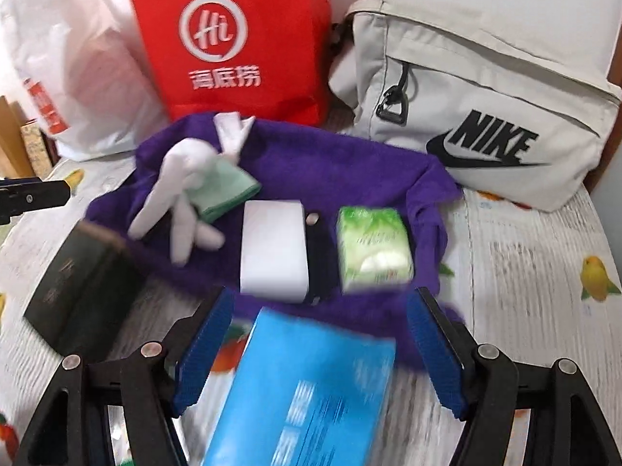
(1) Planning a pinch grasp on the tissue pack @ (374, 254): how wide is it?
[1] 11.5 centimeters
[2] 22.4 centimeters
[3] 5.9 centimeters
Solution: [3] 5.9 centimeters
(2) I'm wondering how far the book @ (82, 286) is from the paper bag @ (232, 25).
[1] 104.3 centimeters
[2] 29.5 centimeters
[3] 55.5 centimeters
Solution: [2] 29.5 centimeters
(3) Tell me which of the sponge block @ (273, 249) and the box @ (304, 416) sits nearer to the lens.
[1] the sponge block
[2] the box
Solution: [2] the box
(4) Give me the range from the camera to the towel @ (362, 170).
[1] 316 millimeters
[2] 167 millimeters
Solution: [1] 316 millimeters
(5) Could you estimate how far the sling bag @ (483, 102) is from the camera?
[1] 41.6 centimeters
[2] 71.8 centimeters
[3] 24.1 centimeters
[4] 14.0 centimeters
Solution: [3] 24.1 centimeters
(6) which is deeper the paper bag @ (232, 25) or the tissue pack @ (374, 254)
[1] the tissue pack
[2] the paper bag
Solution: [2] the paper bag
